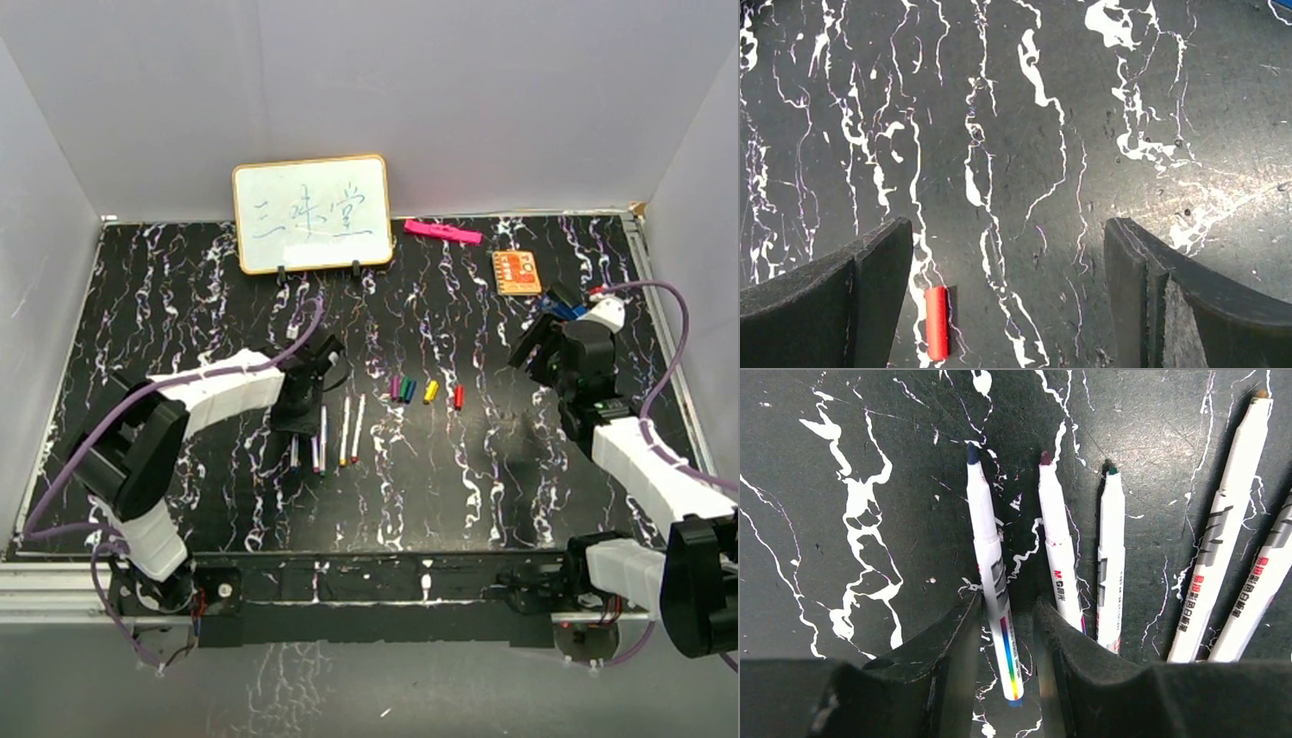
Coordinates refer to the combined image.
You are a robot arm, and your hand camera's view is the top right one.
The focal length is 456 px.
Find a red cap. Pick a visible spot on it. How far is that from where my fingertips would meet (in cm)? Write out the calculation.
Where the fingertips would meet: at (1007, 226), depth ~ 14.9 cm
Red cap: at (935, 322), depth ~ 26.8 cm
Ahead = object depth - fingertip depth = 26.8 - 14.9 = 11.9 cm
Right of the fingertips ~ -4.9 cm
Down from the fingertips ~ 7.1 cm
Straight-line distance = sqrt(ahead**2 + right**2 + down**2) = sqrt(11.9**2 + (-4.9)**2 + 7.1**2) = 14.7 cm
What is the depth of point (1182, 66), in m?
0.246
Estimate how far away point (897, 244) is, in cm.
13.0
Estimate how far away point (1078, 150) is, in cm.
26.1
